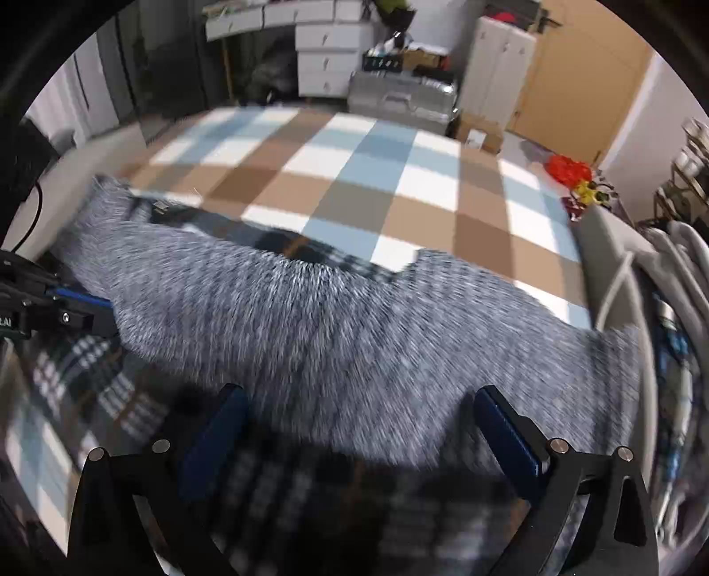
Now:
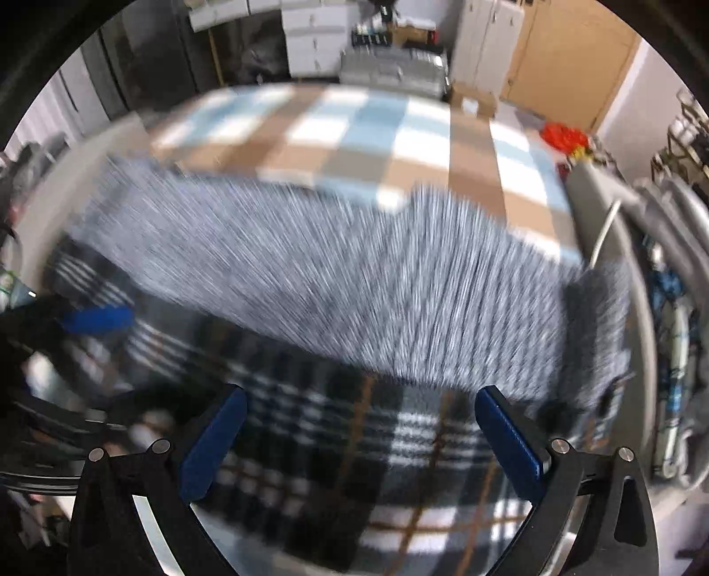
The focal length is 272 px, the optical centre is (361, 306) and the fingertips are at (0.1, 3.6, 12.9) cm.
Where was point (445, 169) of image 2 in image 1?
[451, 209]
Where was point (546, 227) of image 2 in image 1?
[554, 279]
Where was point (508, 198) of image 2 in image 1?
[516, 244]
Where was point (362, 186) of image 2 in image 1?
[362, 226]
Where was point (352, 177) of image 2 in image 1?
[351, 214]
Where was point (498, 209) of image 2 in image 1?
[505, 257]
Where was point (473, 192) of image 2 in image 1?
[478, 237]
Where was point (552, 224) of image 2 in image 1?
[561, 276]
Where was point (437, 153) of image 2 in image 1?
[443, 194]
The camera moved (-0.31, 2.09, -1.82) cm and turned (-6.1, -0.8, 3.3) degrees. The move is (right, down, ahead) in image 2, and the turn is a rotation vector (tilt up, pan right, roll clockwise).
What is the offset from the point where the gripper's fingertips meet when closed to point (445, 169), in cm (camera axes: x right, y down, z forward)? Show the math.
Match in image 1: (451, 209)
Lens distortion: too large to triangulate
Depth: about 25.2 cm
Right of the camera: about 8.8 cm
Down from the camera: about -14.6 cm
Offset = (right, down, depth) - fingertips = (8.8, -14.6, 25.2) - (0.1, 3.6, 12.9) = (8.7, -18.2, 12.3) cm
Between the fingers? no
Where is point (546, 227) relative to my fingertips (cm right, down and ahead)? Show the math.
Match in image 1: (554, 279)
Lens distortion: too large to triangulate
Depth: about 23.0 cm
Right of the camera: about 19.5 cm
Down from the camera: about -8.3 cm
Offset = (right, down, depth) - fingertips = (19.5, -8.3, 23.0) - (0.1, 3.6, 12.9) = (19.4, -11.9, 10.1) cm
Between the fingers? no
